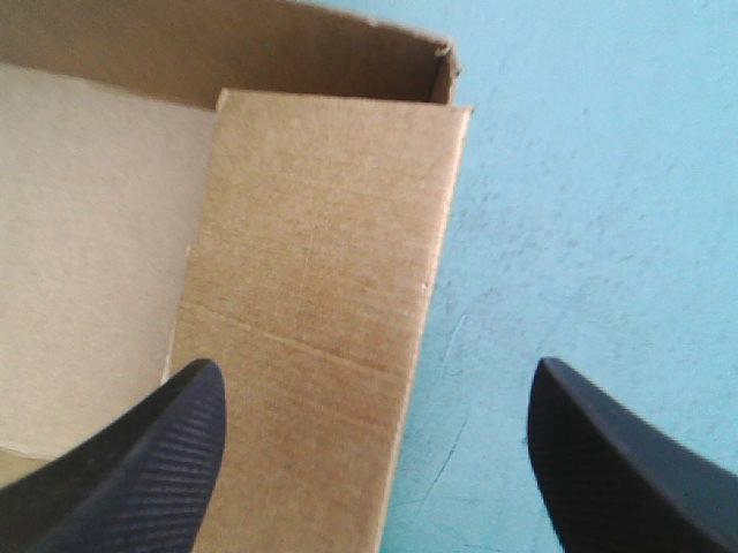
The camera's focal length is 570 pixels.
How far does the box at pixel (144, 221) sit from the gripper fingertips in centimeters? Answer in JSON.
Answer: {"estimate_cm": 20.3}
